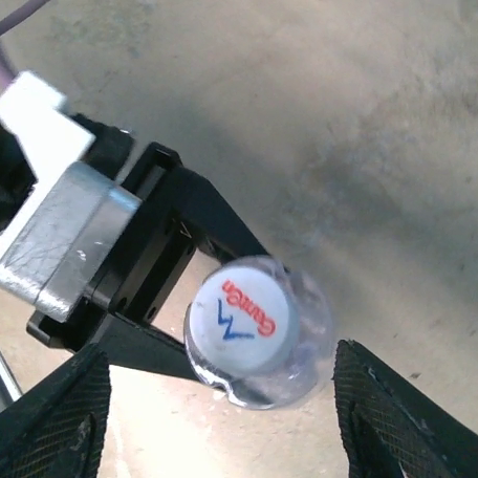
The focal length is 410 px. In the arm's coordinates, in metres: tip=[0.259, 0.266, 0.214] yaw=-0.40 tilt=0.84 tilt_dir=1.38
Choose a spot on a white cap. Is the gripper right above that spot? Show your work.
White cap: at (242, 320)
Spot straight below the gripper: (242, 363)
Gap right in the picture ≈ 0.000 m
Gap up in the picture ≈ 0.012 m
Picture right, in the arm's axes = (cos(yaw), sin(yaw)) = (cos(-0.40), sin(-0.40)) = (0.921, -0.389)
Picture up, in the arm's axes = (-sin(yaw), cos(yaw)) = (0.389, 0.921)
Move = gap right · picture right + gap up · picture up = 0.000 · (0.921, -0.389) + 0.012 · (0.389, 0.921) = (0.005, 0.011) m
Goal = tip + move = (0.259, 0.266) + (0.005, 0.011) = (0.264, 0.277) m
Distance to move = √(0.005² + 0.011²) = 0.012 m
Lined up (within 0.02 m)? 0.012 < 0.02, so yes
